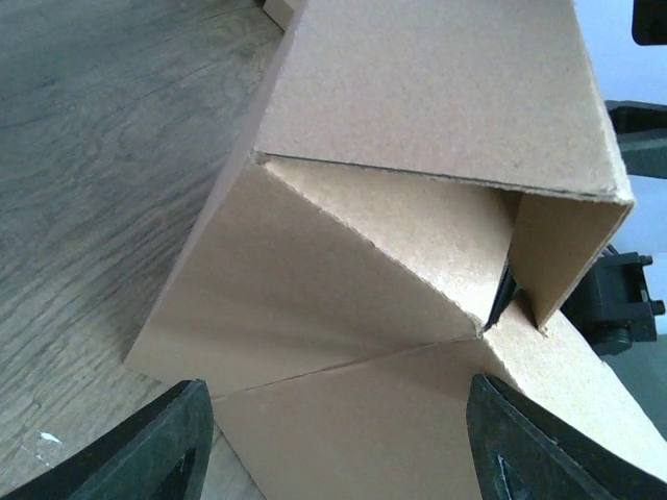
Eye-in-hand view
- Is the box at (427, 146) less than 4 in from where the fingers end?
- Yes.
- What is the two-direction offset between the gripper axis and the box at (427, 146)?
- Right 0.6 in, up 2.3 in.
